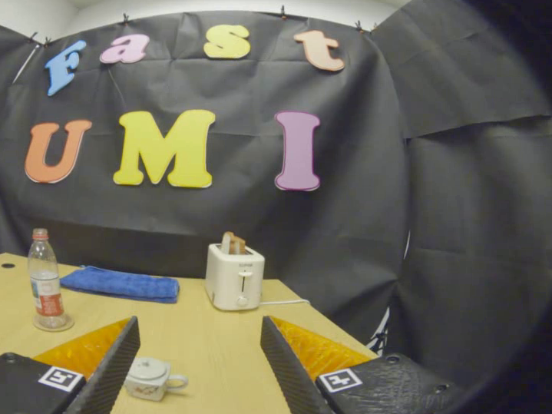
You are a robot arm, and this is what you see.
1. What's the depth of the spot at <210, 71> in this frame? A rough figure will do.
83 centimeters.
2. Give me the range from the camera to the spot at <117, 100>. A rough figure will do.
76 centimeters.
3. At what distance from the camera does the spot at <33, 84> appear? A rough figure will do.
59 centimeters.
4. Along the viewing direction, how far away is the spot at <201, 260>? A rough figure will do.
83 centimeters.
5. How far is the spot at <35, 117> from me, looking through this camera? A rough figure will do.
62 centimeters.
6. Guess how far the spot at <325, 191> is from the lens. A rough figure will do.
89 centimeters.
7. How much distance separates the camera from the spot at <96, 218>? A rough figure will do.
73 centimeters.
